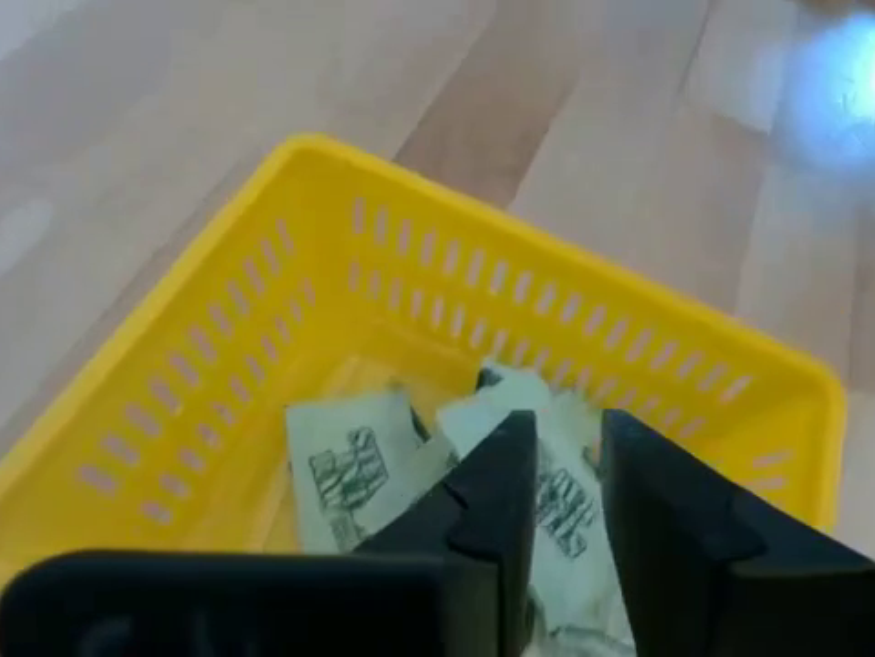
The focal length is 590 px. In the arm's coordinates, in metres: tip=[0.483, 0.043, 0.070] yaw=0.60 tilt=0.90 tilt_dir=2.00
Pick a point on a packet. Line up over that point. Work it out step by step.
Packet: pixel (566, 521)
Going straight down, the gripper lands at: (480, 522)
Gap right in the picture ~ 0.016 m
Gap up in the picture ~ -0.005 m
Picture right, in the arm's axes = (cos(yaw), sin(yaw)) = (cos(0.60), sin(0.60)) = (0.825, 0.565)
Picture up, in the arm's axes = (-sin(yaw), cos(yaw)) = (-0.565, 0.825)
Move = gap right * picture right + gap up * picture up = 0.016 * (0.825, 0.565) + (-0.005) * (-0.565, 0.825) = (0.016, 0.005) m
Target = tip + move = (0.483, 0.043) + (0.016, 0.005) = (0.499, 0.048) m
Distance to move = sqrt(0.016**2 + 0.005**2) = 0.017 m
Lined up before the move (within 0.02 m)? 0.017 < 0.02, so yes
